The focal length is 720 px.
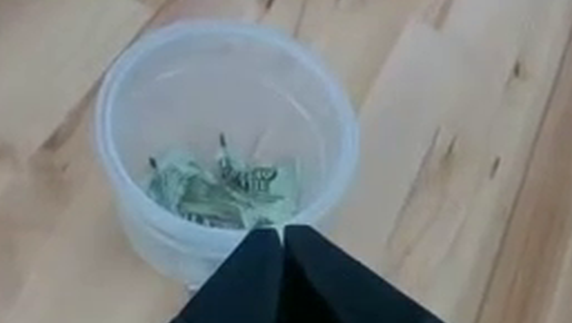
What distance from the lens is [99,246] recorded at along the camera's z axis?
13.30 inches

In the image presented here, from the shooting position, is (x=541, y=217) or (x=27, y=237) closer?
(x=27, y=237)

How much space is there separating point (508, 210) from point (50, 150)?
0.805 ft

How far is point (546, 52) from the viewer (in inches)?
18.61

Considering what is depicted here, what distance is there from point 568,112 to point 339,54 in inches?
5.65

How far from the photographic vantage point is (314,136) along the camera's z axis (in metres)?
0.321

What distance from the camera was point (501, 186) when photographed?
409 millimetres

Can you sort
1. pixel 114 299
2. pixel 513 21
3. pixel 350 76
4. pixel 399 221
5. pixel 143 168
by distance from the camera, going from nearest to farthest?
pixel 114 299
pixel 143 168
pixel 399 221
pixel 350 76
pixel 513 21

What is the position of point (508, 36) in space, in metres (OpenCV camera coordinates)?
(0.141, -0.080, 0.473)

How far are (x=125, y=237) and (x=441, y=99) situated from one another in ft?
0.669

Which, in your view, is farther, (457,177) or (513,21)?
(513,21)

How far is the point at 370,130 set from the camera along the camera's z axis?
40.9cm

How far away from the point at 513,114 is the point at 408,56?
0.230 ft

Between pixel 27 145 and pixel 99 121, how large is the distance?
0.329ft

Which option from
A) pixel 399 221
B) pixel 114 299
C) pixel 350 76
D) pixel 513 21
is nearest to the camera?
pixel 114 299

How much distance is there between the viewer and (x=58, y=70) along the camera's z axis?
38.3cm

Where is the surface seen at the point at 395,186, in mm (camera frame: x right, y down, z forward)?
(57, 13, 394)

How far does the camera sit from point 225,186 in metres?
0.354

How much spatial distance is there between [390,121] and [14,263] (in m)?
0.217

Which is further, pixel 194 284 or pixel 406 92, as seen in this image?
pixel 406 92

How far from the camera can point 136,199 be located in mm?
267

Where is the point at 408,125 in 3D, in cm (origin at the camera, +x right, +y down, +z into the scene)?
(6.8, -2.0, 41.6)

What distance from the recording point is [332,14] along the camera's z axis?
0.449m
